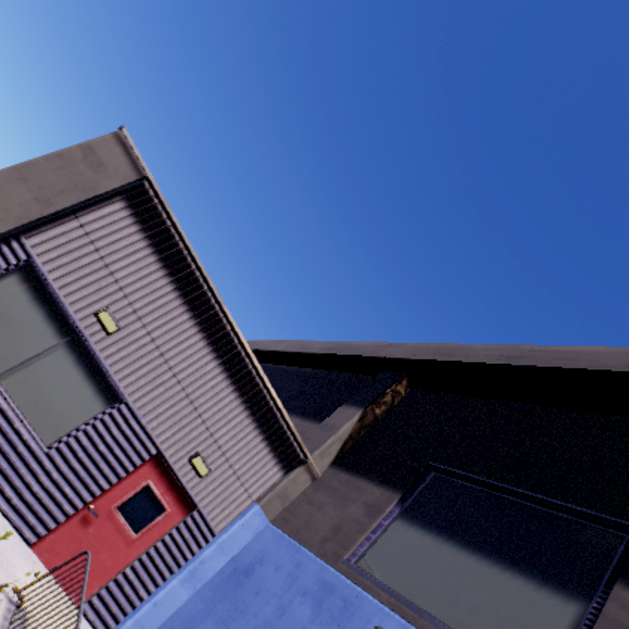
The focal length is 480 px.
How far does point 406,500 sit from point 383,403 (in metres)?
3.42

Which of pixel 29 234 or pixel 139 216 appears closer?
pixel 29 234

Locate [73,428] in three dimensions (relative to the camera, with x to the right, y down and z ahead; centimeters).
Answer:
(-437, 206, 897)

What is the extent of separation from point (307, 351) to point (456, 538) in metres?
9.48

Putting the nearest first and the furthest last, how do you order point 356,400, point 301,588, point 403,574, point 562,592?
1. point 562,592
2. point 403,574
3. point 301,588
4. point 356,400

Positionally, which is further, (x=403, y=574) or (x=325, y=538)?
(x=325, y=538)

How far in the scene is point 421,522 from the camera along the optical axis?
8.59 m

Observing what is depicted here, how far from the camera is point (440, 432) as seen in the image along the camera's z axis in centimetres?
1047

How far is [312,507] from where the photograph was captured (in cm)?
1031

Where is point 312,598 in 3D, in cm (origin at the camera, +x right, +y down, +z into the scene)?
(-2, 473, 810)

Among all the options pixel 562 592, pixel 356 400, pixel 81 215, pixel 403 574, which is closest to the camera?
pixel 562 592

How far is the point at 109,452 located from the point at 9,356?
7.95 ft

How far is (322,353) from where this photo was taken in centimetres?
1577

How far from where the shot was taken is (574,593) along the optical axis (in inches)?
243

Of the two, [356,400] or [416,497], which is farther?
[356,400]

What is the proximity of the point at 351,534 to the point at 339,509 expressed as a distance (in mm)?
864

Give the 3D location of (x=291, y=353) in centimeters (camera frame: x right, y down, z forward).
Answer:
(-81, 143, 1766)

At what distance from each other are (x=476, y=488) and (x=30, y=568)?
7461 millimetres

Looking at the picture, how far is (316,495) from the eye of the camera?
10617mm

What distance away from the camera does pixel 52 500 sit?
866cm

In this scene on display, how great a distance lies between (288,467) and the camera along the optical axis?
1110 cm

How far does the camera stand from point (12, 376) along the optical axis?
8503 mm

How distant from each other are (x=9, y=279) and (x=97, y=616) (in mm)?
6243
